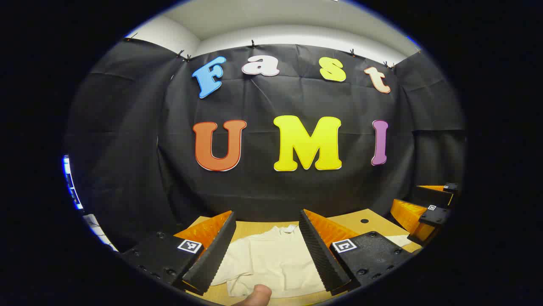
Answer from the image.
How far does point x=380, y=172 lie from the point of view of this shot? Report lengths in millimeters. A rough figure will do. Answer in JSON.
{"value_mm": 660}

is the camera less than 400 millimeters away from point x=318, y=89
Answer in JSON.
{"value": false}

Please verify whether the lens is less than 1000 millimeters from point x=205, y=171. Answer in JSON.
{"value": true}

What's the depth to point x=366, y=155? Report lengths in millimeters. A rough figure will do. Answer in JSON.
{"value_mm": 654}

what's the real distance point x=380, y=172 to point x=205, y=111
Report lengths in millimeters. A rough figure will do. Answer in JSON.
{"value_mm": 1158}

